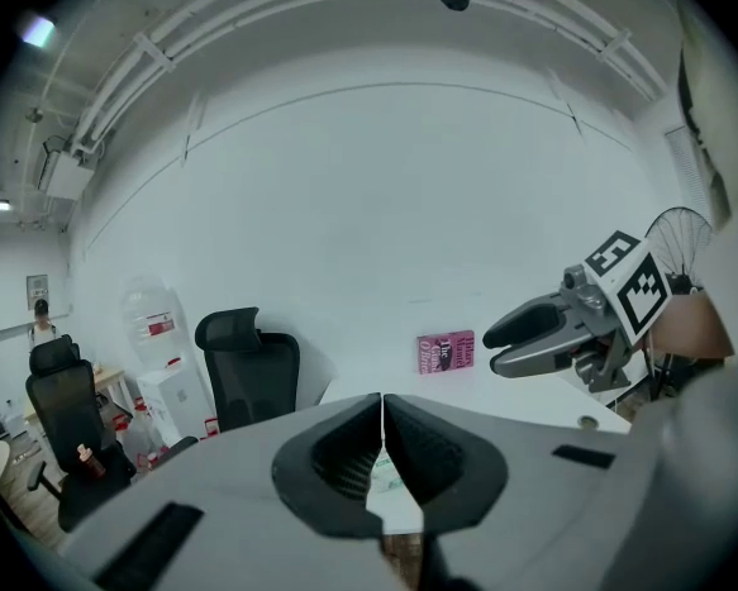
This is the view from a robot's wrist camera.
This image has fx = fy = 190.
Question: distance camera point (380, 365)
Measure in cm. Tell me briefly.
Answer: The photo places point (380, 365) at a depth of 81.6 cm.

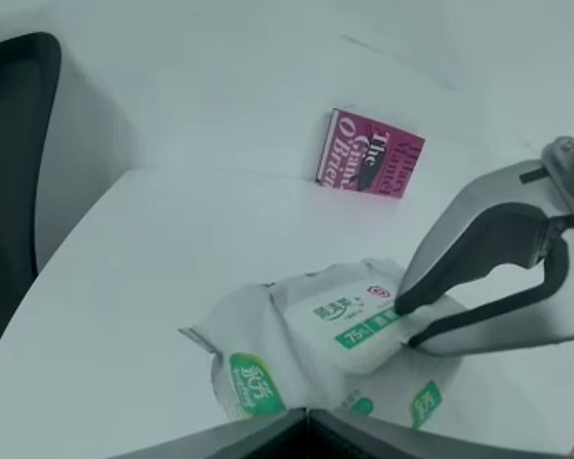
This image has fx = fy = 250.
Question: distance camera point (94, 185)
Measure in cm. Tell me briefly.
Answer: The photo places point (94, 185) at a depth of 46.8 cm.

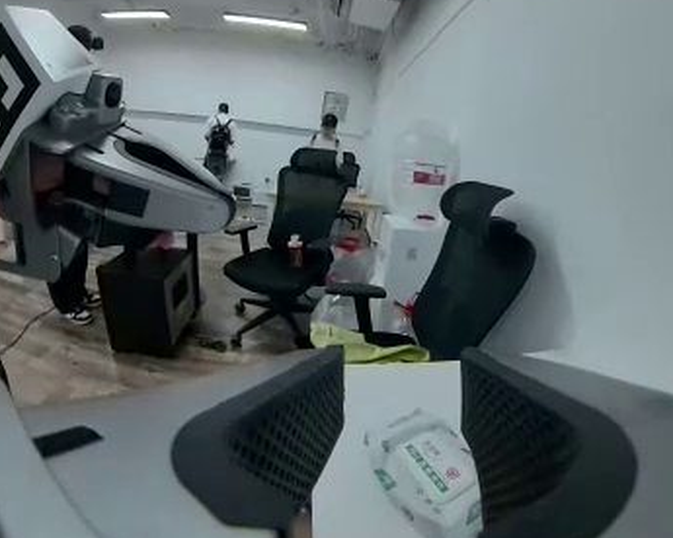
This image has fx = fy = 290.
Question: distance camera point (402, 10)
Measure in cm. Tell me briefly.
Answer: The photo places point (402, 10) at a depth of 292.0 cm.

